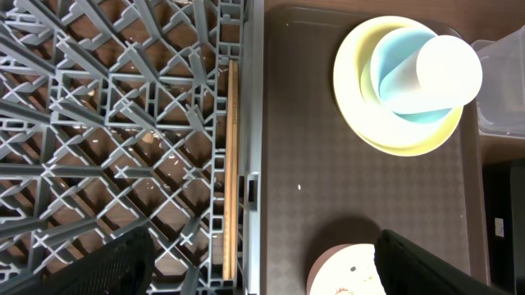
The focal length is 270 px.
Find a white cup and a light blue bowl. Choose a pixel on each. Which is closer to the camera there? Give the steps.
White cup: pixel (432, 83), depth: about 26.6 cm
Light blue bowl: pixel (404, 41), depth: about 31.7 cm
Compare the depths: 26.6 < 31.7
Closer to the camera: white cup
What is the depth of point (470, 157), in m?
0.36
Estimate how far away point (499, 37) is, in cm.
39.6
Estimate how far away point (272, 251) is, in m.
0.31
